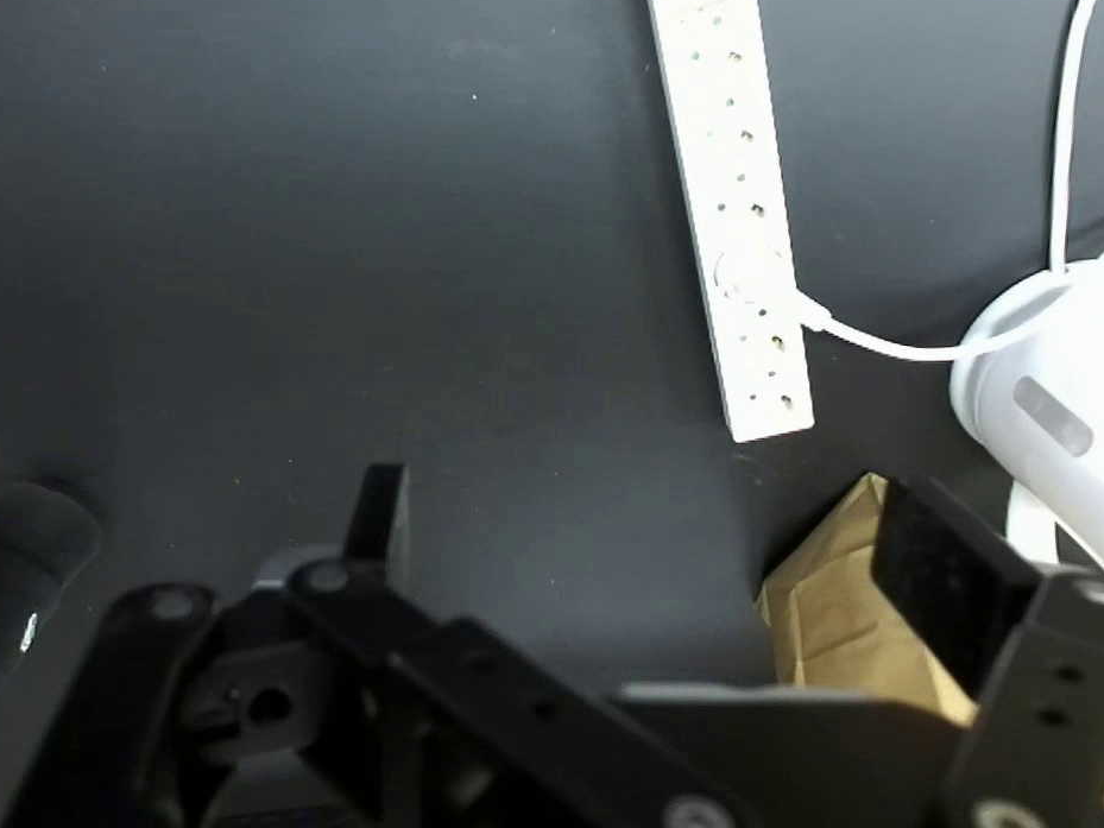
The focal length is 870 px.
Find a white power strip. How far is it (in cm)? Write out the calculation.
Location: (713, 158)
Opposite edges: (687, 208), (783, 191)
Size in the image = √((783 − 687)² + (208 − 191)²) = 97 px
Real size ≈ 5.4 cm
Distance = focal length × real size / size in the image = 870 × 5.4 / 97 = 48.4 cm
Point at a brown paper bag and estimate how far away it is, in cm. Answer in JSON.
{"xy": [851, 648], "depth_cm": 49.4}
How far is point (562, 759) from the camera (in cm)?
7.7
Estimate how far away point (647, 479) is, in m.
0.62
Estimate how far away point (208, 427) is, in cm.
61.6
